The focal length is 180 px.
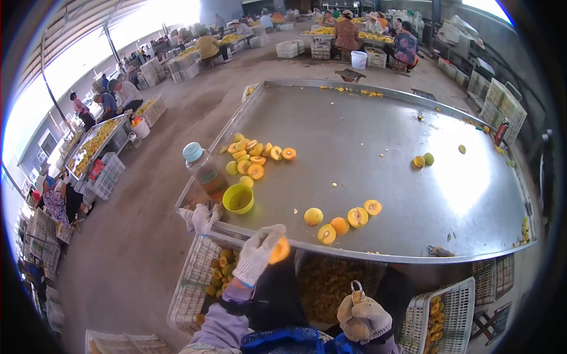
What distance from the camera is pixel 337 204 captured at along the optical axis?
2.035 ft

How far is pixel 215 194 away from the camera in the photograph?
70.6 cm

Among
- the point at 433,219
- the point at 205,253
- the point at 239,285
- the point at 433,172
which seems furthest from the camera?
the point at 205,253

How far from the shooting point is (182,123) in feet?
6.52

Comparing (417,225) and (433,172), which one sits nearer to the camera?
(417,225)

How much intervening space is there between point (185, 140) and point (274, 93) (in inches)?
45.48

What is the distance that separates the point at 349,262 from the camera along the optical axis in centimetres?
81.7

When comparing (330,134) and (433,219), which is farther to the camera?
(330,134)

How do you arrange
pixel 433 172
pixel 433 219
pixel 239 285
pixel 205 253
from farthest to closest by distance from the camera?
1. pixel 205 253
2. pixel 433 172
3. pixel 433 219
4. pixel 239 285

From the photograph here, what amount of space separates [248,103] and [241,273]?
98.9 cm

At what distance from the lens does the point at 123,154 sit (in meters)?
1.95

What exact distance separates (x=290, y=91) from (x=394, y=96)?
767mm

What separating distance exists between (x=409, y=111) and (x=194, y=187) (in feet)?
4.34

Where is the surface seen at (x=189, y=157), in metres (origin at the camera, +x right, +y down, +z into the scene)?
(-0.284, -0.059, 0.532)

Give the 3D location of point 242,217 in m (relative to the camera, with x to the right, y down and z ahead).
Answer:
(-0.135, 0.160, 0.665)

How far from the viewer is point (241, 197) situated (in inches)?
26.21

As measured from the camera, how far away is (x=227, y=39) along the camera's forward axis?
328.9cm

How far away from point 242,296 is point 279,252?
0.13 metres

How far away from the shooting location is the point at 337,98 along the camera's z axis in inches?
40.50

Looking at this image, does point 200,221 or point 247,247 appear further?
point 200,221

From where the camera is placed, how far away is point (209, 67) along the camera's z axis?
327.2 centimetres

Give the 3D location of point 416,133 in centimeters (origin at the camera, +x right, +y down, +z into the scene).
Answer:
(78.4, -24.1, 78.6)

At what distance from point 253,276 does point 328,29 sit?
4.14 metres
